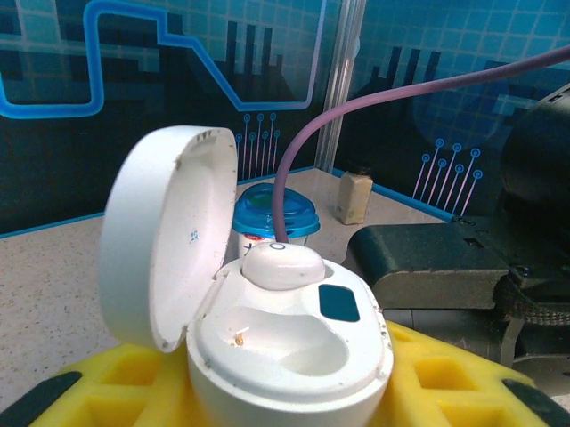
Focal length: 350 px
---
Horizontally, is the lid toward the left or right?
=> left
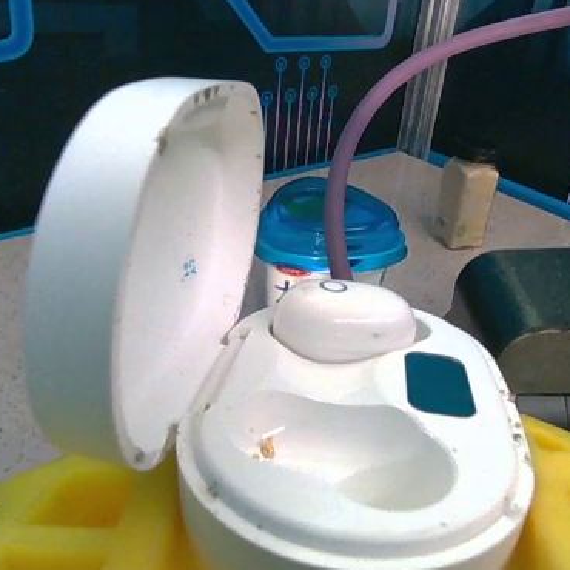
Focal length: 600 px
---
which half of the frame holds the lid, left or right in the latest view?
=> left
